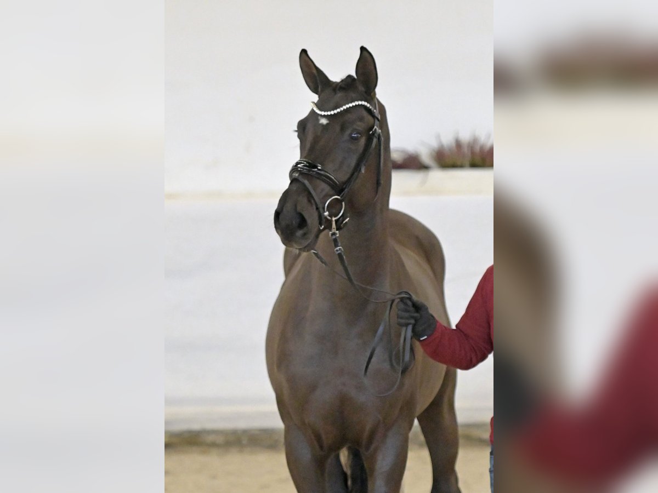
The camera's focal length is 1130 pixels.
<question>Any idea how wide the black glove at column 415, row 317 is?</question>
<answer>~0.12 m.</answer>
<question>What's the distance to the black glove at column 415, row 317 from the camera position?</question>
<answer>~4.13 m.</answer>
